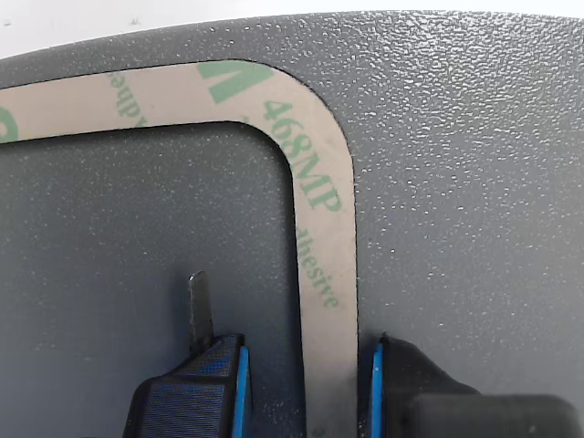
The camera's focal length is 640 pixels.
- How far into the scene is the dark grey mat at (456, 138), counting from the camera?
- 115 millimeters
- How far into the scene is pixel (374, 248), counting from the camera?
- 122 millimeters
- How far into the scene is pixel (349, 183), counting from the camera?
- 114 millimeters
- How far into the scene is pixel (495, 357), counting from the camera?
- 129 millimeters
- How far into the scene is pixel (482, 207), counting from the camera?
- 119 millimeters
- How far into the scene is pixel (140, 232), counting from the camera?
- 121 millimeters
